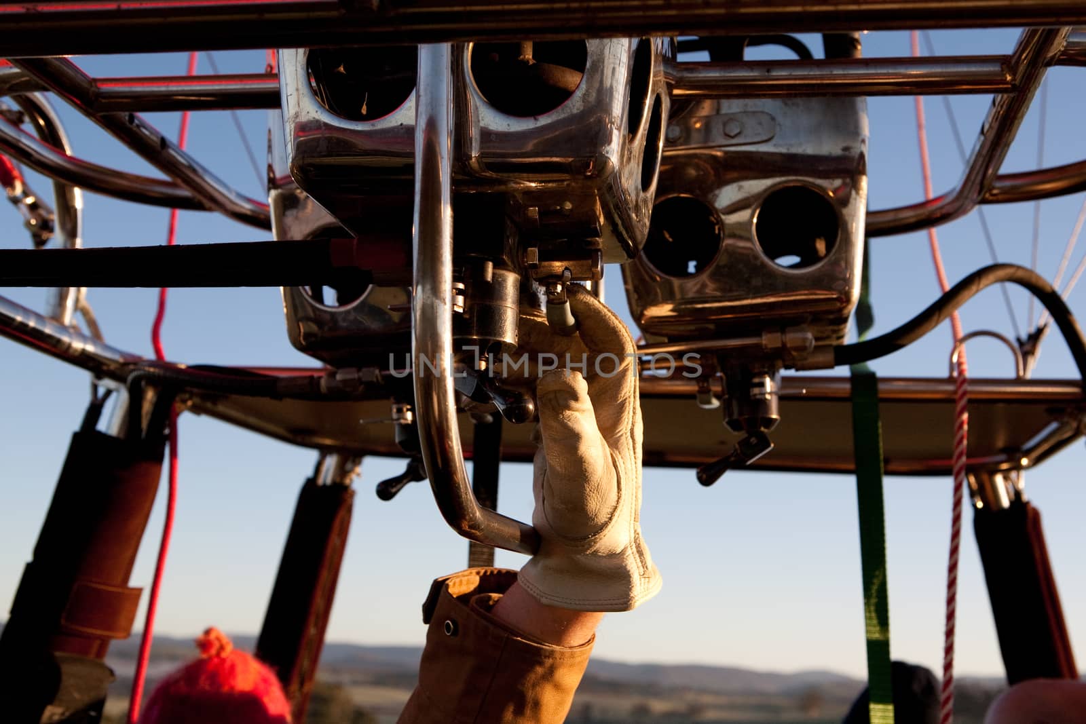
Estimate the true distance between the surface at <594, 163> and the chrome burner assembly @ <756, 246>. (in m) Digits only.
0.499
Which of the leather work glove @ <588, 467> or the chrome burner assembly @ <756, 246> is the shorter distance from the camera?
leather work glove
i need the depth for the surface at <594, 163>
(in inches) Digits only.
41.3
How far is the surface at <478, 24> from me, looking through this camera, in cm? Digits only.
85.6
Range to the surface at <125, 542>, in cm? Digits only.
182.5
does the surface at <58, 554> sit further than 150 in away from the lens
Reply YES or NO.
NO.
